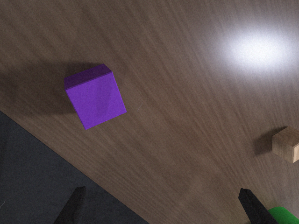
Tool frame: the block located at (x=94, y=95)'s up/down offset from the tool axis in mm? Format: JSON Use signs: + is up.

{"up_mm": 47}

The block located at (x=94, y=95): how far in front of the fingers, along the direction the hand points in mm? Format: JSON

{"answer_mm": 23}

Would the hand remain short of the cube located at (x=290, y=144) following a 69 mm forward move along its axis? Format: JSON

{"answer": true}

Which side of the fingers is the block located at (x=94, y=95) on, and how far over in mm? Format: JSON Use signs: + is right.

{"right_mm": -38}

